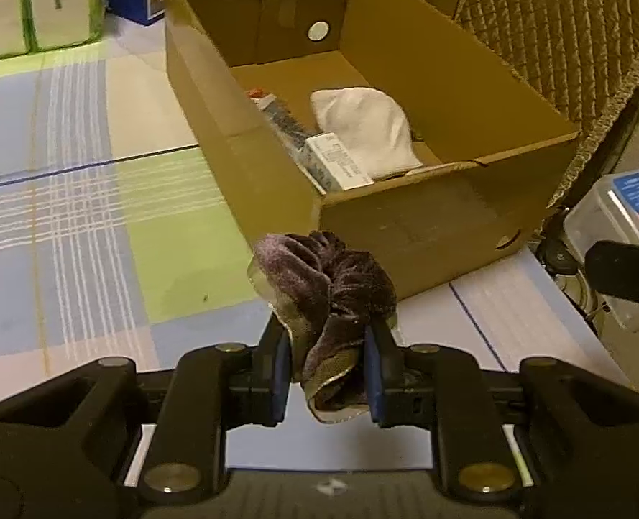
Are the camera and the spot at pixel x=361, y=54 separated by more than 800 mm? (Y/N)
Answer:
N
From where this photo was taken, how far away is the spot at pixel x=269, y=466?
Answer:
301 mm
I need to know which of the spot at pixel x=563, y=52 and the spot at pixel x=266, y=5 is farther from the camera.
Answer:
the spot at pixel x=563, y=52
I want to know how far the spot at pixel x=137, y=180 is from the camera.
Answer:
444 mm
